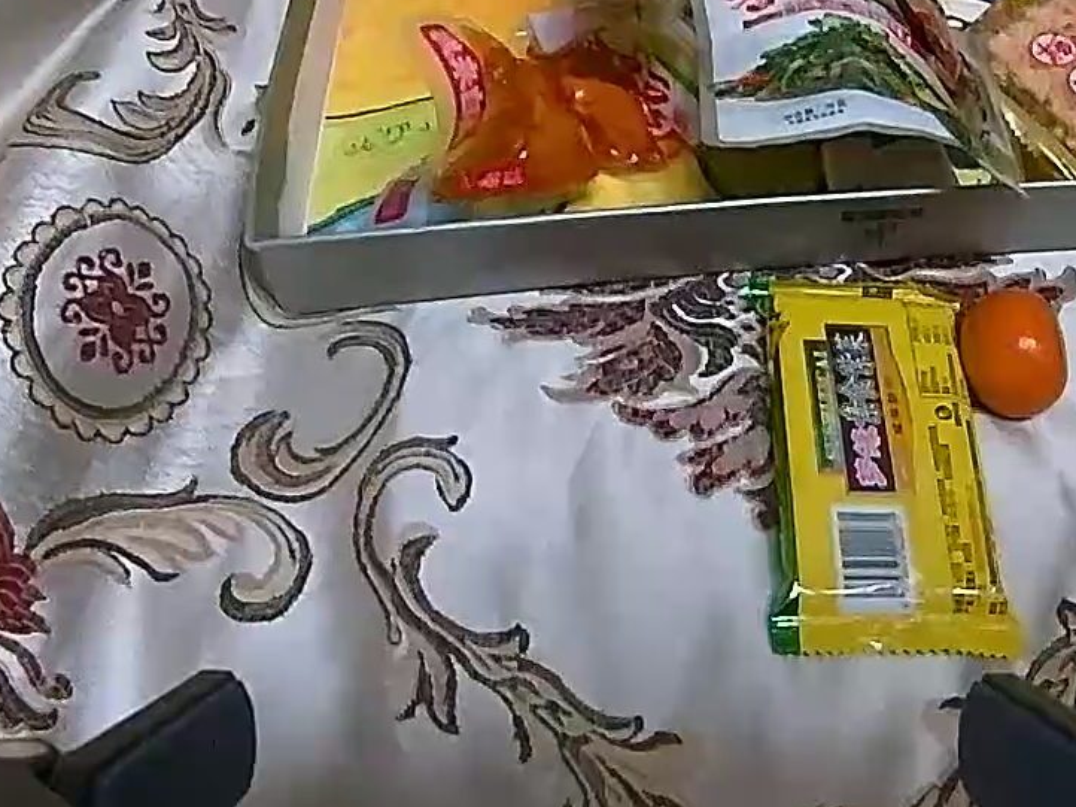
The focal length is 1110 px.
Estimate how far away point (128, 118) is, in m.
0.325
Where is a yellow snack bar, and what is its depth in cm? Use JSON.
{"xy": [883, 467], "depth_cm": 25.9}
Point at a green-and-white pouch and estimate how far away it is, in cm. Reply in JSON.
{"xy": [826, 51], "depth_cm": 29.6}
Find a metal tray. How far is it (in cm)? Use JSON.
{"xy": [793, 249], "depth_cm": 31.6}
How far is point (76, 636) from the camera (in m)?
0.227
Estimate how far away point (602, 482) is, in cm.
27.0
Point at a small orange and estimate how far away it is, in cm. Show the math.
Pixel: (1015, 351)
Edges: (1002, 284), (1021, 420)
Size in pixels = √((1021 - 1002)² + (420 - 284)²) = 137 px
True size ≈ 3.7 cm
Depth = focal length · true size / size in pixels = 1110 · 3.7 / 137 = 30.0 cm
